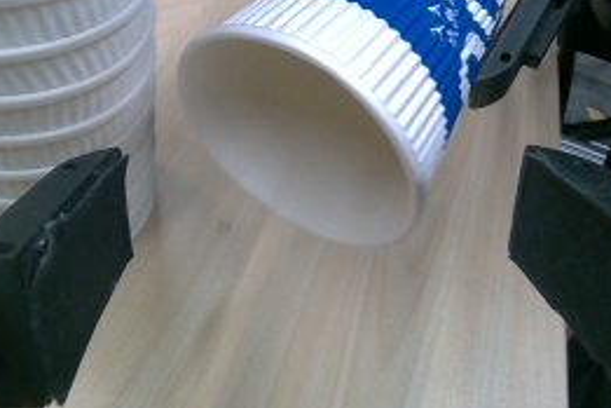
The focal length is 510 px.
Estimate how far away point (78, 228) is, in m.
0.08
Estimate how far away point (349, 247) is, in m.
0.23
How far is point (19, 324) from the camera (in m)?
0.07
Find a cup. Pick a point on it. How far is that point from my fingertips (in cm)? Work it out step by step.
Where the fingertips would meet: at (315, 177), depth ≈ 11.4 cm
Cup: at (375, 78), depth ≈ 11.1 cm
Ahead = object depth - fingertip depth = 11.1 - 11.4 = -0.3 cm
Right of the fingertips ≈ 1.3 cm
Down from the fingertips ≈ -2.2 cm
Distance = sqrt(ahead^2 + right^2 + down^2) = sqrt((-0.3)^2 + 1.3^2 + (-2.2)^2) = 2.6 cm
